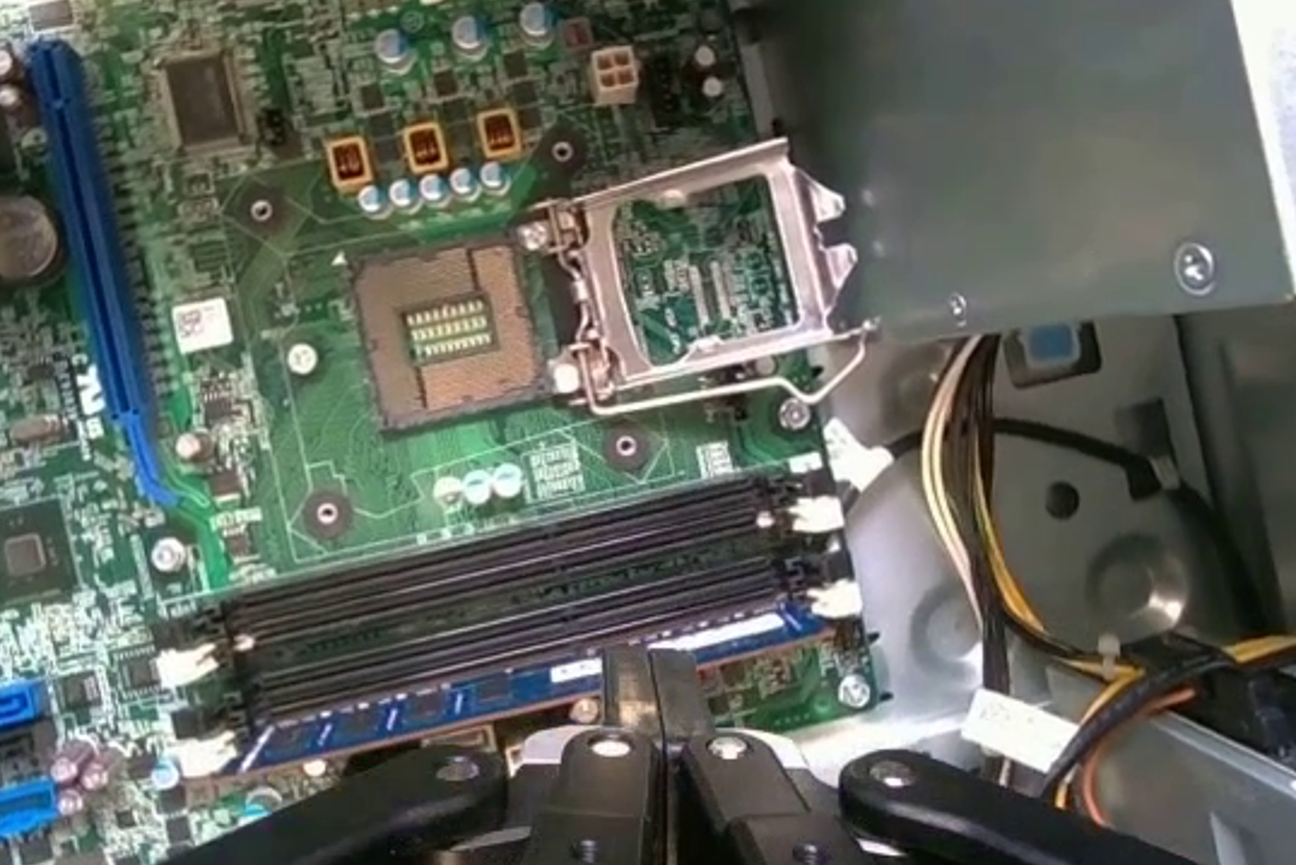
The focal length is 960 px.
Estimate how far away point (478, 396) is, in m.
0.234
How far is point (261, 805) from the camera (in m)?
0.224
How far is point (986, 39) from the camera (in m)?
0.149
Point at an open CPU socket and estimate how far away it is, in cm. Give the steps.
Pixel: (449, 326)
Edge pixels: (428, 248), (466, 413)
Size in the image = sqrt((466 - 428)**2 + (413 - 248)**2) = 169 px
Real size ~ 4.1 cm
Distance = focal length * real size / size in the image = 960 * 4.1 / 169 = 23.3 cm
